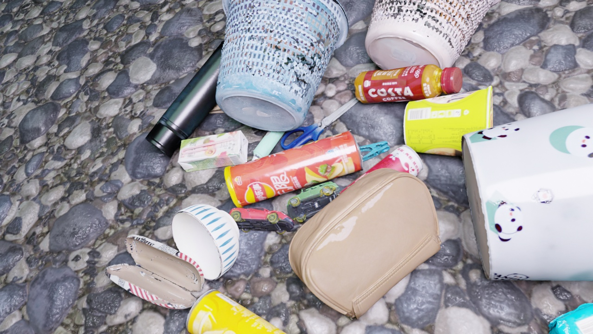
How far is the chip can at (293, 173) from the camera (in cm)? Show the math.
Edges: (227, 188), (359, 148)
Actual span parallel to the image plane ≈ 22.5 cm
Span in pixels = √((359 − 227)² + (188 − 148)²) = 138 px
Focal length ≈ 430 px
Distance = focal length × actual span ÷ span in pixels = 430 × 22.5 ÷ 138 = 70.1 cm
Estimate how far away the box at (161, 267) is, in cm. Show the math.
Edges: (108, 266), (189, 307)
Actual span parallel to the image plane ≈ 14.2 cm
Span in pixels = √((189 − 108)² + (307 − 266)²) = 91 px
Distance = focal length × actual span ÷ span in pixels = 430 × 14.2 ÷ 91 = 67.1 cm
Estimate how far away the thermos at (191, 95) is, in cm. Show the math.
Edges: (222, 44), (146, 139)
Actual span parallel to the image plane ≈ 23.8 cm
Span in pixels = √((222 − 146)² + (139 − 44)²) = 122 px
Distance = focal length × actual span ÷ span in pixels = 430 × 23.8 ÷ 122 = 83.9 cm
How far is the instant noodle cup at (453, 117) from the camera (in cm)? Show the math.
Edges: (403, 134), (492, 117)
Actual span parallel to the image plane ≈ 14.1 cm
Span in pixels = √((492 − 403)² + (134 − 117)²) = 91 px
Distance = focal length × actual span ÷ span in pixels = 430 × 14.1 ÷ 91 = 66.6 cm
